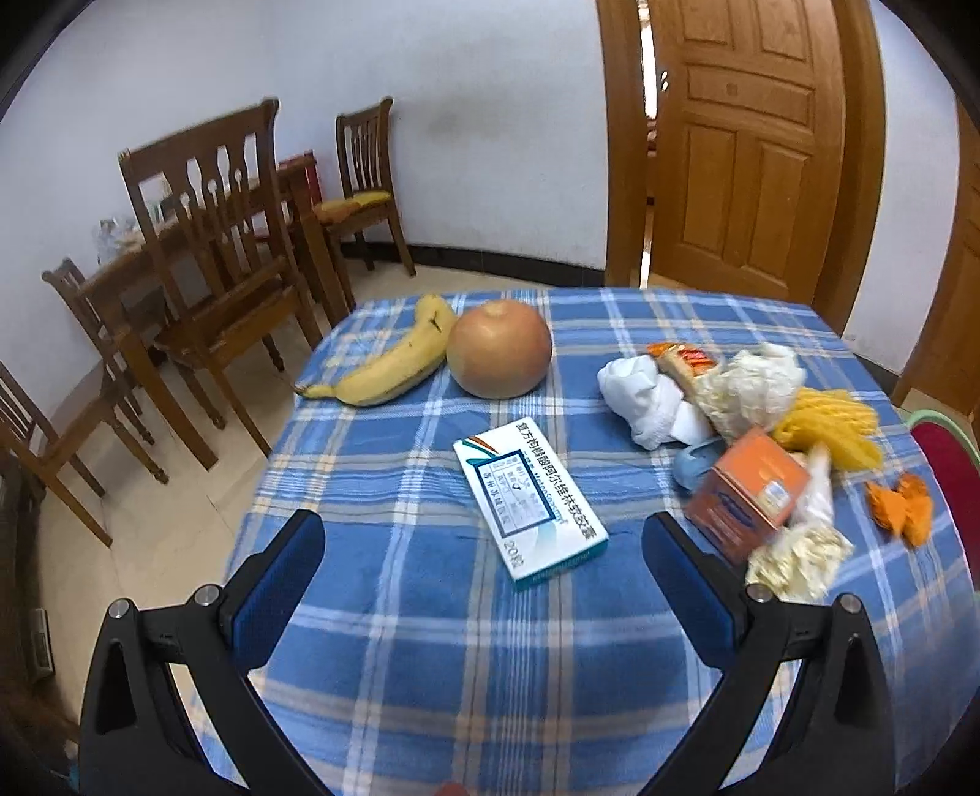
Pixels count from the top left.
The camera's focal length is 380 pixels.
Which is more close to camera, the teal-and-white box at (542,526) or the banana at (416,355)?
the teal-and-white box

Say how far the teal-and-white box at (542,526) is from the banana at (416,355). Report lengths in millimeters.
around 154 mm

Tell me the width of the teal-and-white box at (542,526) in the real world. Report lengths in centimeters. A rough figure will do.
around 5 cm

